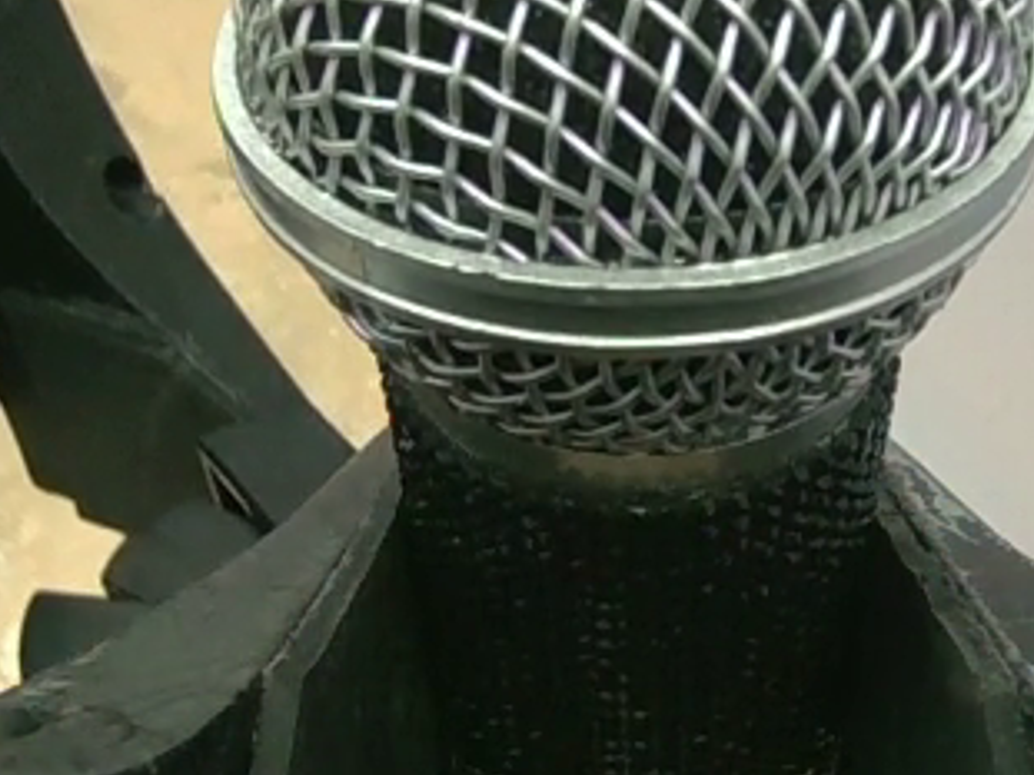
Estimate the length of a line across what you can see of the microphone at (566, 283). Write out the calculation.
Actual size ≈ 4.1 cm
Edge pixels: (250, 203), (894, 367)
Size in pixels = √((894 - 250)² + (367 - 203)²) = 665 px
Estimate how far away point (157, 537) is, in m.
0.178
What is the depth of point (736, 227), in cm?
8.0
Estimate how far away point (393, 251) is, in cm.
8.1
